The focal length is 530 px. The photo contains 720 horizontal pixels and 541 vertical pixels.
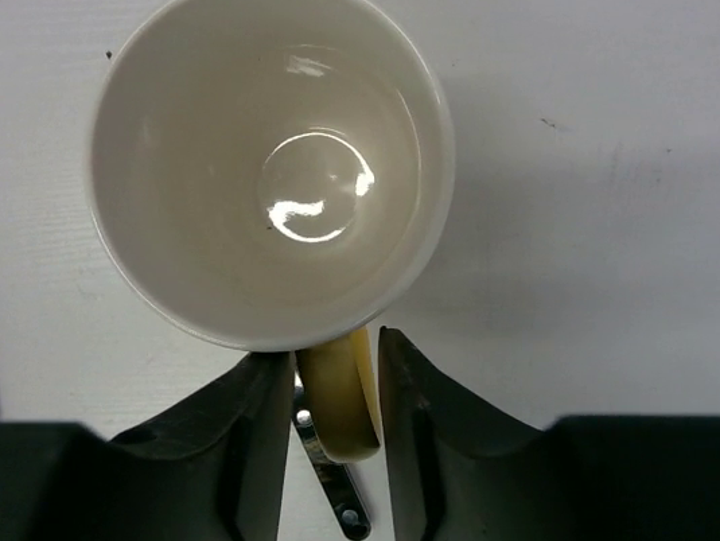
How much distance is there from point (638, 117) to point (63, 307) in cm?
24.4

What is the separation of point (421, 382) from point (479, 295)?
122 mm

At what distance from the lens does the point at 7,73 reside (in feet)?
0.68

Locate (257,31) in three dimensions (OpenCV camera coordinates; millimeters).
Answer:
(-23, -53, 116)

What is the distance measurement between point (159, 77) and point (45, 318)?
0.15 m

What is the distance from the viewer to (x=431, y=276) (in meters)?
0.21

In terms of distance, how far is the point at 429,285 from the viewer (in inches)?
8.43

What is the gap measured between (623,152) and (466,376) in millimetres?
107

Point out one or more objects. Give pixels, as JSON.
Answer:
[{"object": "cream cup", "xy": [272, 158]}]

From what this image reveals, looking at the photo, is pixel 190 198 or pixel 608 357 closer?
pixel 190 198

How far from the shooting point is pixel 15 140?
0.21 meters

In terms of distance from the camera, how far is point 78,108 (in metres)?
0.21

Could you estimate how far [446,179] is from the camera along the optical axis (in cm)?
10.9

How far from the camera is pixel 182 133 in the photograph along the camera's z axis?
128 millimetres

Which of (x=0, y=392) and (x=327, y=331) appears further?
(x=0, y=392)

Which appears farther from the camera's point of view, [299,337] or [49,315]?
[49,315]

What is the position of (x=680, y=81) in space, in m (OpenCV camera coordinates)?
(0.123, -0.073, 0.207)

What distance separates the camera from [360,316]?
0.11 metres
